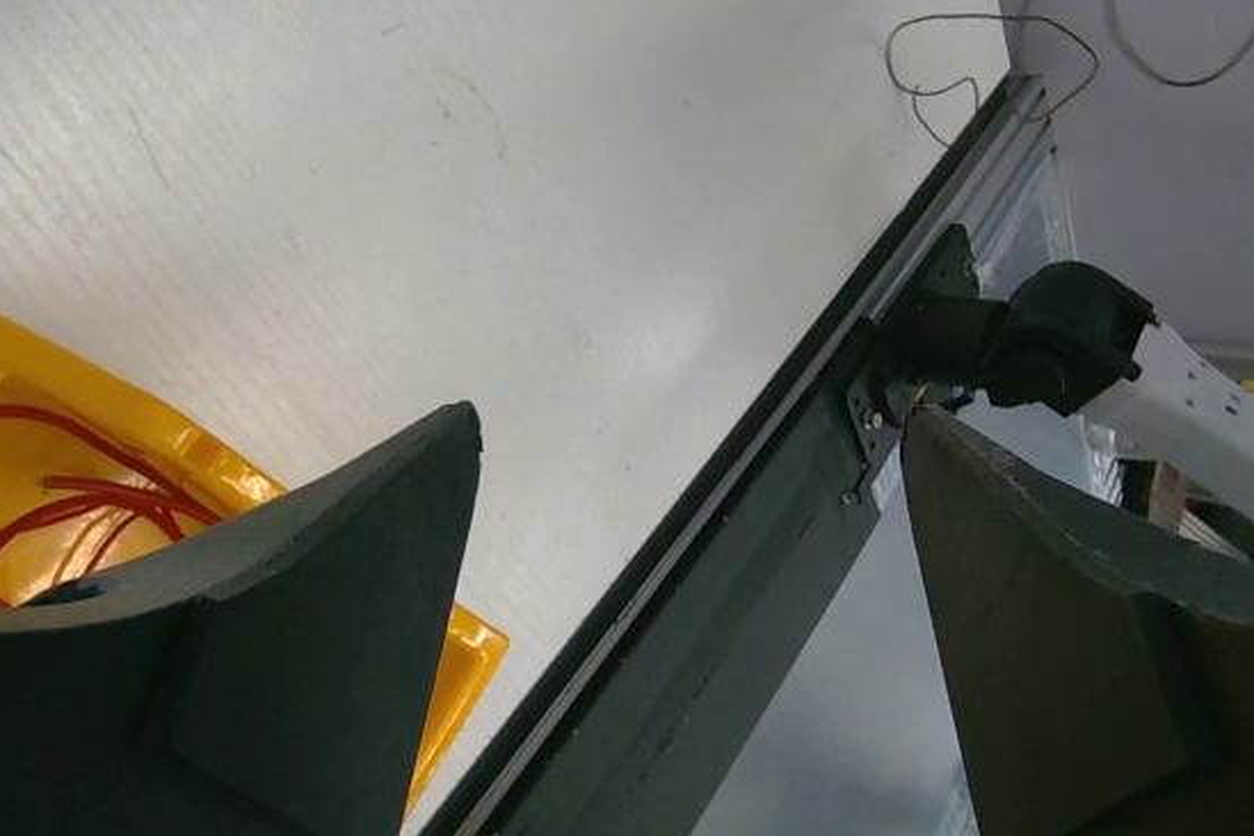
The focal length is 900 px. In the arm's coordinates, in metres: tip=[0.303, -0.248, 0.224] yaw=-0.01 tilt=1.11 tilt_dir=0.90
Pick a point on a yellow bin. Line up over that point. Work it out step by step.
Yellow bin: at (14, 368)
Spot straight below the gripper: (186, 336)
Offset right in the image: about -0.055 m
Offset up in the image: about 0.000 m
Image right, in the arm's axes = (cos(yaw), sin(yaw)) = (cos(-0.01), sin(-0.01)) = (1.000, -0.010)
Image up, in the arm's axes = (-sin(yaw), cos(yaw)) = (0.010, 1.000)
Move = offset right * image right + offset up * image up = -0.055 * (1.000, -0.010) + 0.000 * (0.010, 1.000) = (-0.055, 0.001) m
Target = tip + move = (0.303, -0.248) + (-0.055, 0.001) = (0.248, -0.247) m
Length of the move = sqrt((-0.055)^2 + 0.001^2) = 0.055 m
Lined up to begin with (within 0.02 m)? 0.055 >= 0.02, so no
